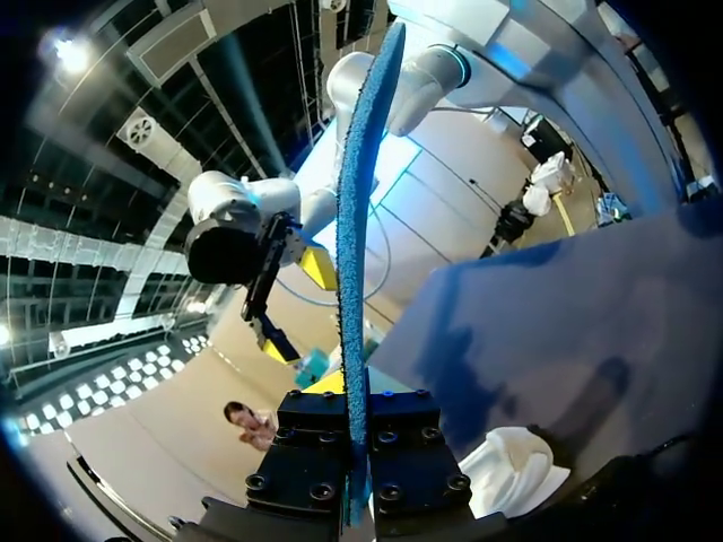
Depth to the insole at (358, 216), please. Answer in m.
0.059 metres
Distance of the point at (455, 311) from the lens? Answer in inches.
24.4 inches
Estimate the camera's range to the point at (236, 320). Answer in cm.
231.3 centimetres
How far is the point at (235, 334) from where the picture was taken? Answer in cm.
232.2 centimetres
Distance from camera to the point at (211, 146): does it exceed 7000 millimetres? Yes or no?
no
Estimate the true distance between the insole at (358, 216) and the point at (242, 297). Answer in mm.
2561 millimetres
